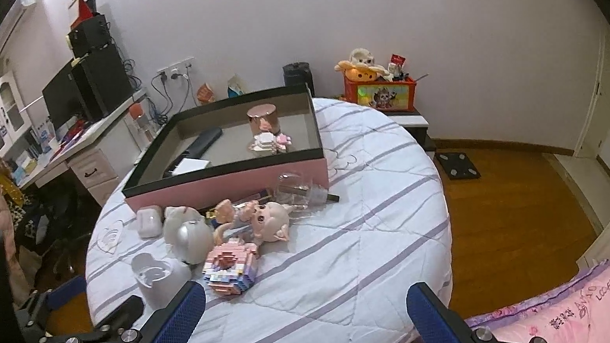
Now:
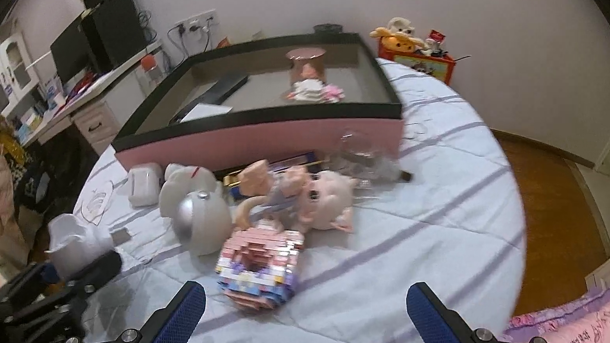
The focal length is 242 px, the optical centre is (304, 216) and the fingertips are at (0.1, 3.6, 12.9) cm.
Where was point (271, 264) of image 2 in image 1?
[236, 263]
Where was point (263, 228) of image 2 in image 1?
[231, 242]
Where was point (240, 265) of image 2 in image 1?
[218, 267]
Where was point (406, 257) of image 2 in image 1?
[329, 254]
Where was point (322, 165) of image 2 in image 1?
[271, 198]
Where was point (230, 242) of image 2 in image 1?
[211, 253]
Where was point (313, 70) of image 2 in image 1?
[268, 124]
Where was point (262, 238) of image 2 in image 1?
[230, 248]
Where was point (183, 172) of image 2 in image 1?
[178, 210]
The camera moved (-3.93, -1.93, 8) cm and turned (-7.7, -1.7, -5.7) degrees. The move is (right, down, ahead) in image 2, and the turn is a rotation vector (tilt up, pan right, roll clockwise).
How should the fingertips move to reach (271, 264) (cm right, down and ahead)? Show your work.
Match in image 1: (236, 263)
Lens distortion: small
Corrected for the turn = (236, 263) rotated by (7.7, 1.7, 5.7) degrees = (242, 223)
Parallax in y = 223 - 264 = -41 px
Pixels from centre = 223 - 216 = 7 px
Depth = (focal length * move down - pixels from centre * move ahead) / parallax = (242 * (-1.93) - 7 * 8) / (-41) = (-467.06 - 56) / (-41) = -523.06 / (-41) = 12.8 cm
Right of the camera = (x - centre x) * depth / focal length = (271 - 304) * 12.8 / 242 = -1.7 cm
Down from the camera = (y - centre y) * depth / focal length = (264 - 216) * 12.8 / 242 = 2.5 cm
From the fingertips = (right, down, depth) - fingertips = (-1.7, 2.5, 12.8) - (0.1, 3.6, 12.9) = (-1.8, -1.1, -0.1) cm
Between the fingers? maybe
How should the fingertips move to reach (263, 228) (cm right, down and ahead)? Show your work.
Match in image 1: (231, 242)
Lens distortion: too large to triangulate
Depth by eye ≈ 15.3 cm
Right of the camera = (x - centre x) * depth / focal length = (263 - 304) * 15.3 / 242 = -2.6 cm
Down from the camera = (y - centre y) * depth / focal length = (228 - 216) * 15.3 / 242 = 0.8 cm
From the fingertips = (right, down, depth) - fingertips = (-2.6, 0.8, 15.3) - (0.1, 3.6, 12.9) = (-2.7, -2.8, 2.4) cm
Between the fingers? no
